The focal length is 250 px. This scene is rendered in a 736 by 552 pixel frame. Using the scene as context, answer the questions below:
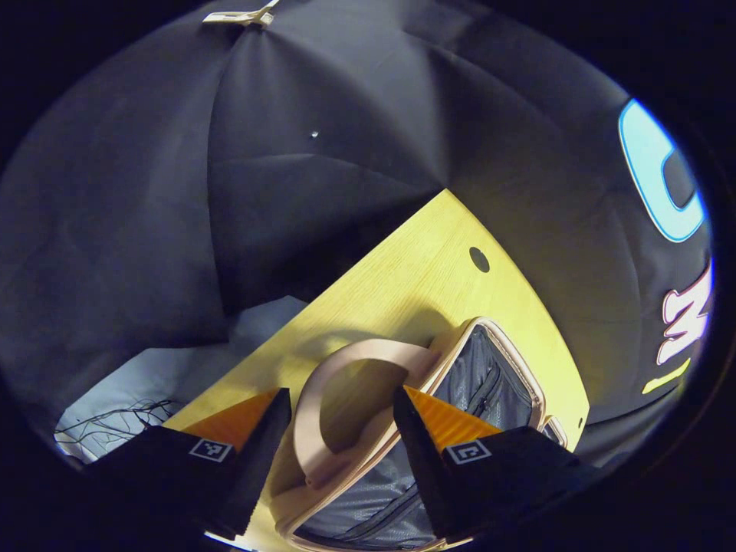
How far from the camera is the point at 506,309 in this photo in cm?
38.6

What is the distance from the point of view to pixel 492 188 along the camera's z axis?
0.413 meters

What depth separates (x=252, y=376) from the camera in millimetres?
161

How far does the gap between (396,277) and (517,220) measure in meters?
0.321

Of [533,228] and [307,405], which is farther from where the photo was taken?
[533,228]

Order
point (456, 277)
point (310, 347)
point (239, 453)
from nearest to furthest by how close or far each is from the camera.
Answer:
point (239, 453)
point (310, 347)
point (456, 277)

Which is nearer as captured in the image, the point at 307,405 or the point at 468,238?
the point at 307,405

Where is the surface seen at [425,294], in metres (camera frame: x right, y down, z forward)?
(0.072, 0.026, 0.301)

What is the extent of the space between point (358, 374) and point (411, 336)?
85 mm

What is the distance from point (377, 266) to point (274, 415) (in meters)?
0.215

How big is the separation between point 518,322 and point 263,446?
17.90 inches

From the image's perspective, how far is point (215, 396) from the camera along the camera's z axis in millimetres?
137

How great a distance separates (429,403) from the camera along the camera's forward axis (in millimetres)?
114

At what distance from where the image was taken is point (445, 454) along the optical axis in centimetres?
6.5

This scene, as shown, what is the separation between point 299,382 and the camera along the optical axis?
0.580 ft

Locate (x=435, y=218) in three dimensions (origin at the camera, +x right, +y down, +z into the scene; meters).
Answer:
(0.119, -0.114, 0.408)

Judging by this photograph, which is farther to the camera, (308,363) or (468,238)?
(468,238)

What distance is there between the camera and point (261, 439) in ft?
0.256

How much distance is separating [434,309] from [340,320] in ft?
0.426

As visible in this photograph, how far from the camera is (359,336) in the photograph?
0.227m

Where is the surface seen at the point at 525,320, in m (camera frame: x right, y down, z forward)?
(0.315, 0.096, 0.408)

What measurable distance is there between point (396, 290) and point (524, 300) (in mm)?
334

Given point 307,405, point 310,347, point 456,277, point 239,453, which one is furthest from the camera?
point 456,277
